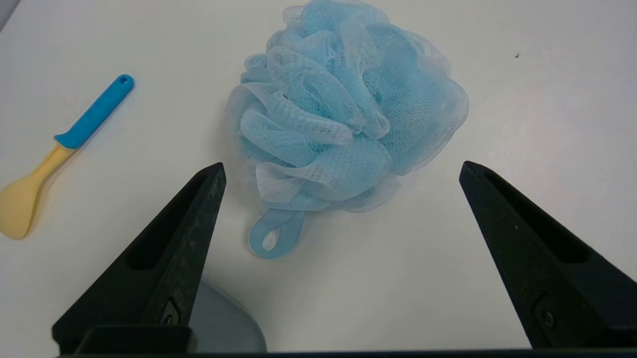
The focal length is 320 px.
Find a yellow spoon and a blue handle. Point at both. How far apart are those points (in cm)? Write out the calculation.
Yellow spoon: at (21, 193), depth ≈ 27.3 cm
Blue handle: at (71, 139), depth ≈ 26.9 cm
Offset across the image ≈ 6.5 cm
Depth offset = 27.3 - 26.9 = 0.4 cm
Total distance = √(offset across the image² + depth offset²) = √(6.5² + 0.4²) = 6.5 cm
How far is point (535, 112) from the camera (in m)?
0.25
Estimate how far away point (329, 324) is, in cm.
25.8
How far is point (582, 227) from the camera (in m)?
0.24
